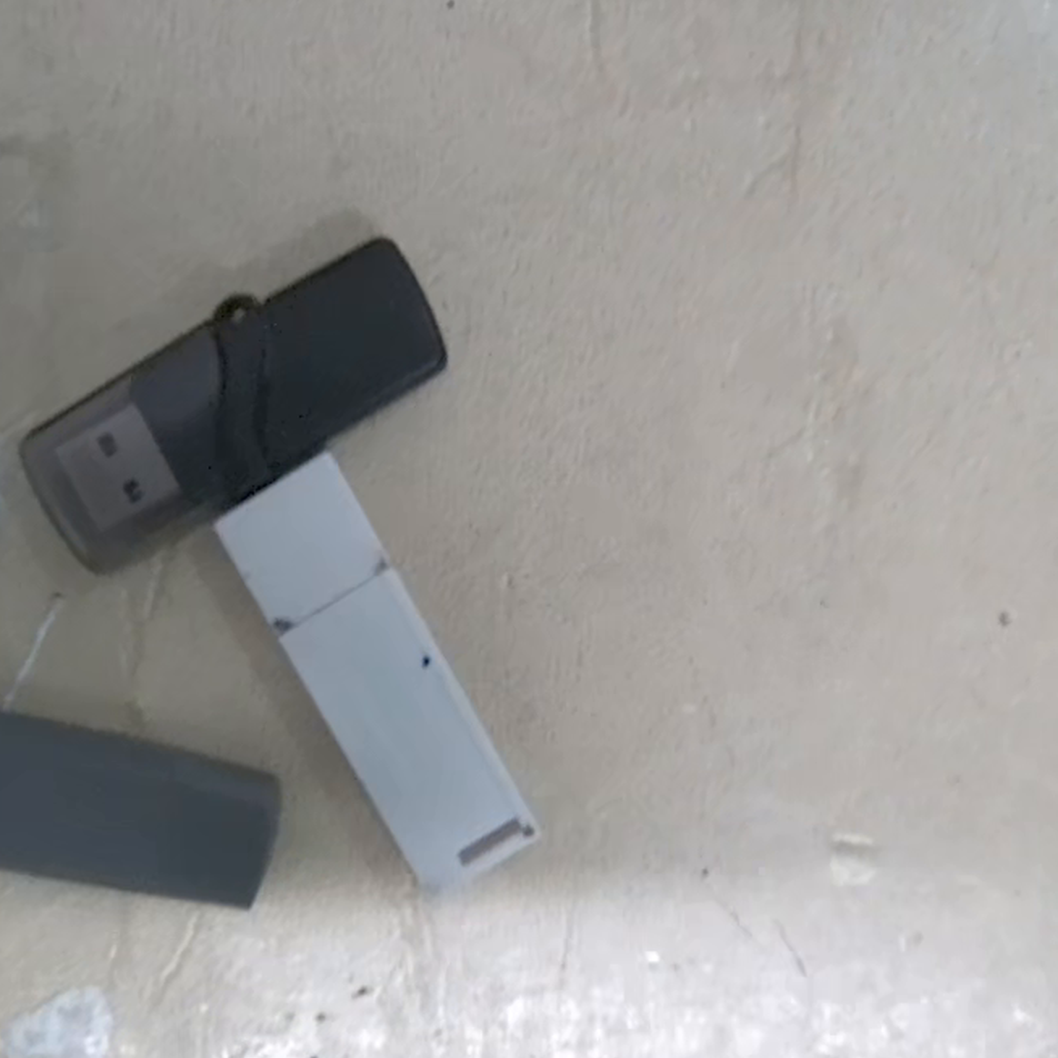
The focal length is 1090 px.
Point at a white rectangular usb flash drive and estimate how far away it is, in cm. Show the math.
Location: (306, 554)
Edges: (269, 485), (484, 869)
Size in pixels = sqrt((484 - 269)^2 + (869 - 485)^2) = 440 px
Physical size ≈ 5.5 cm
Depth = focal length * physical size / size in pixels = 1090 * 5.5 / 440 = 13.6 cm
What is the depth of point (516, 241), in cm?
14.2
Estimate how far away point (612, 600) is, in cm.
15.0
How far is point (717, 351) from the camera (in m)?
0.146
